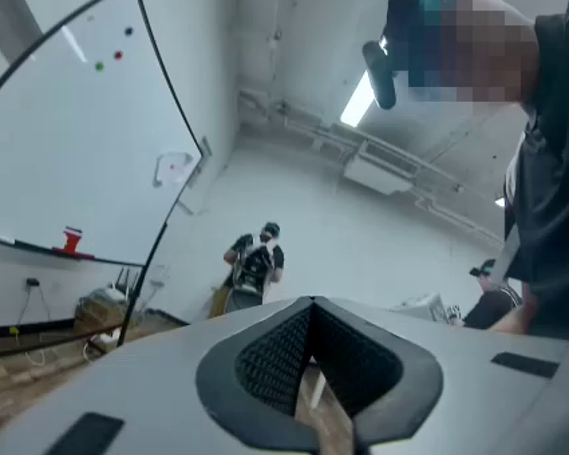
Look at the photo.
Compare the point at (304, 177) with the point at (253, 84): which one is closer to the camera? point at (253, 84)
Is the point at (150, 54) set back farther from the camera than the point at (292, 218)? nope
Depth estimate for the point at (177, 151), please. I need it in metres. Just the number. 1.13
Camera distance of the point at (380, 205) (metres)? Just the number. 3.12
For this image, determine the depth of the point at (288, 210). I need it in metres. Just the number. 2.91
Not the pixel distance, the real one: how far is the point at (304, 177) from the point at (177, 151) (metres)? Just the number. 2.22
Estimate the real-world distance between the point at (380, 205) and the point at (292, 218). I need it in metres. Just the number. 1.52
